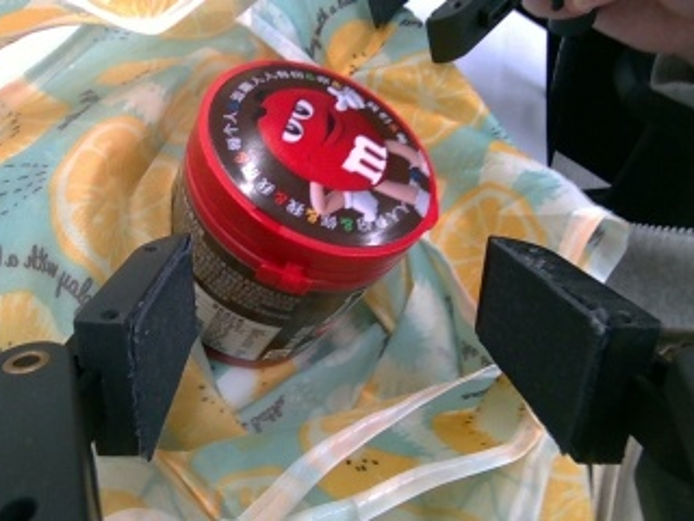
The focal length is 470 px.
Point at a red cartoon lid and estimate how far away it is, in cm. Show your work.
Location: (311, 176)
Opposite edges: (209, 91), (397, 255)
Size in the image = sqrt((397 - 209)^2 + (255 - 91)^2) = 249 px
True size ≈ 6.0 cm
Depth = focal length * true size / size in the image = 470 * 6.0 / 249 = 11.3 cm
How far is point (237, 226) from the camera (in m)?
0.105
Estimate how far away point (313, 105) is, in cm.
12.1
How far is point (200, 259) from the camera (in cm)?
11.8
